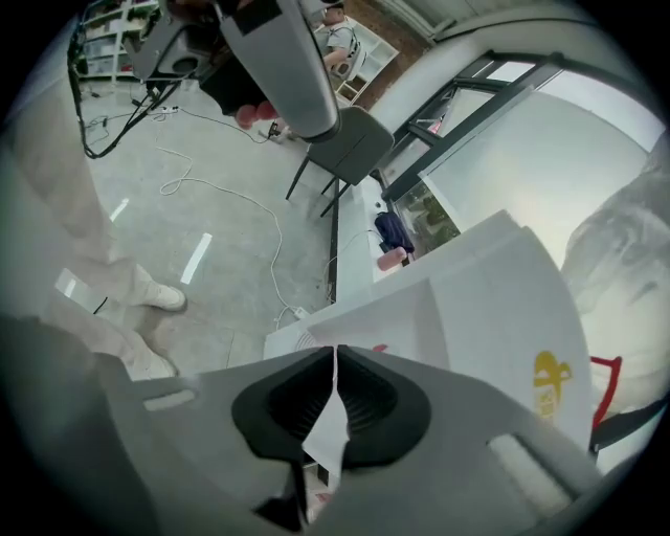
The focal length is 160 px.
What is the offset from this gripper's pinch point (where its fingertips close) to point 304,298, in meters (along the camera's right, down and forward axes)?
(-0.165, 0.118, 0.773)

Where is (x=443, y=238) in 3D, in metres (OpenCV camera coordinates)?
(0.672, -0.190, 0.852)

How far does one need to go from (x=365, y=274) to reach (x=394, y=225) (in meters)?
0.39

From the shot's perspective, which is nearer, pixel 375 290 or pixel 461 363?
pixel 461 363

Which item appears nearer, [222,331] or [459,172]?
[222,331]

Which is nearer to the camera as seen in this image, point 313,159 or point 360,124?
point 360,124

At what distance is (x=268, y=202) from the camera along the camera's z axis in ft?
3.33

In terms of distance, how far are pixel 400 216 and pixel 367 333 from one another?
3.943 feet

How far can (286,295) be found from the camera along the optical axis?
822 millimetres

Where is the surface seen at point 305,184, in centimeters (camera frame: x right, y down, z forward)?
(-27.1, -78.2, 135.2)

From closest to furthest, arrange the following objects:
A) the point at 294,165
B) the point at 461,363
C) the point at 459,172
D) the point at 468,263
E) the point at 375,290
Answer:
the point at 461,363, the point at 468,263, the point at 375,290, the point at 459,172, the point at 294,165

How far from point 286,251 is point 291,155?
1.25 metres

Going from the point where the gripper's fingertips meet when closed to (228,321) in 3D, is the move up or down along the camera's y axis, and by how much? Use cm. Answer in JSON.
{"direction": "down", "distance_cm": 18.0}

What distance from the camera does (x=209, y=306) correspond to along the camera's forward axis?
57.6 cm

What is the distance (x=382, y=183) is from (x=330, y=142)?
34.37 inches

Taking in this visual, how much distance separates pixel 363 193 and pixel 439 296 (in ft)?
3.71

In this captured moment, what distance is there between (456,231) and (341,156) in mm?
797

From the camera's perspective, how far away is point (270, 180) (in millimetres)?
1115

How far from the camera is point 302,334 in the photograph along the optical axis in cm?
35.0

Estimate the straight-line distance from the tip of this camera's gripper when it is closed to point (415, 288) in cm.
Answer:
10.9

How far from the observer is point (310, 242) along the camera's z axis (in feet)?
3.58

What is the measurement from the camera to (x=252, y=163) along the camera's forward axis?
108.0 centimetres

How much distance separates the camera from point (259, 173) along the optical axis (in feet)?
3.54

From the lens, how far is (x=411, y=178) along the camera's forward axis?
109.2 cm

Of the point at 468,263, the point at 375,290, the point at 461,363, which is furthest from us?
the point at 375,290

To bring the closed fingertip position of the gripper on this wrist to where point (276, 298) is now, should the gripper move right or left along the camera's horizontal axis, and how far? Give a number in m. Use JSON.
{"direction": "left", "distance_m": 0.290}

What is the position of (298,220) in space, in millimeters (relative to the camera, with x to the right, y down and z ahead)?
(-261, -357, 1117)
